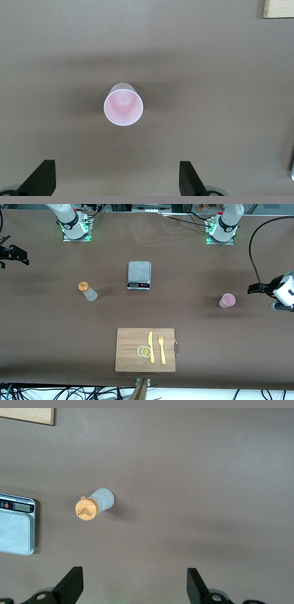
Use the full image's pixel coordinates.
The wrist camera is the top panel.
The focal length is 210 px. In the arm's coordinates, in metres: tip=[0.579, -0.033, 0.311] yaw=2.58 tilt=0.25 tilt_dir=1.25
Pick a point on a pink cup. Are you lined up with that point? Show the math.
Pink cup: pixel (123, 104)
Going straight down, the gripper lands at: (118, 68)
Error right in the image ~ 0.009 m
Error up in the image ~ -0.085 m
Image right, in the arm's axes = (cos(yaw), sin(yaw)) = (cos(2.58), sin(2.58)) = (-0.846, 0.533)
Image up, in the arm's axes = (-sin(yaw), cos(yaw)) = (-0.533, -0.846)
Move = error right * image right + error up * image up = 0.009 * (-0.846, 0.533) + (-0.085) * (-0.533, -0.846) = (0.038, 0.077) m
New position = tip + move = (0.579, -0.033) + (0.038, 0.077) = (0.617, 0.044) m
Length of the move = sqrt(0.038**2 + 0.077**2) = 0.086 m
Lined up (within 0.02 m)? 0.086 >= 0.02, so no
